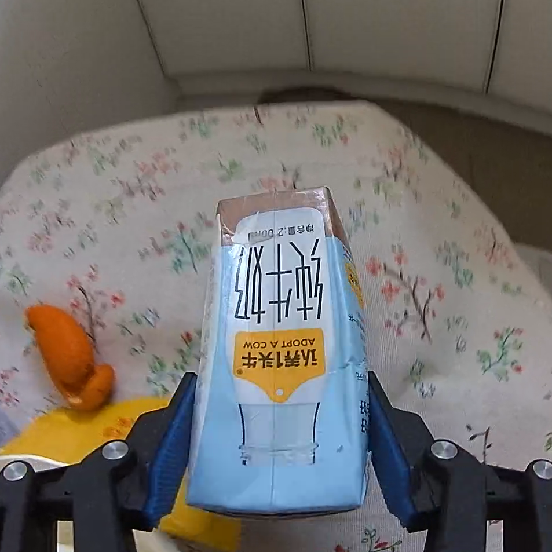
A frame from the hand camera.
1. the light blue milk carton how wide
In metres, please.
0.051m
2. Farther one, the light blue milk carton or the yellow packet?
the yellow packet
